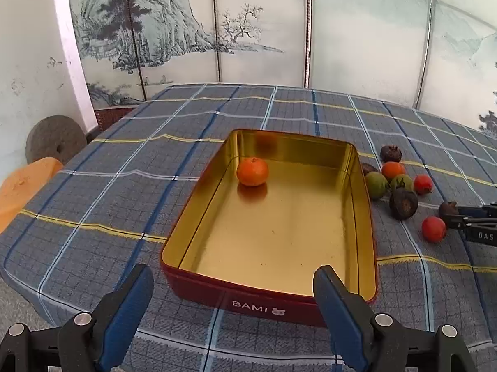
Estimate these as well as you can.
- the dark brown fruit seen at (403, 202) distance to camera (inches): 10.2
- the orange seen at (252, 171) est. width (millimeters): 41
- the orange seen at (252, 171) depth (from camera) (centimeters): 31.0
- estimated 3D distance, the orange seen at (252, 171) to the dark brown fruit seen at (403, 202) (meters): 0.196
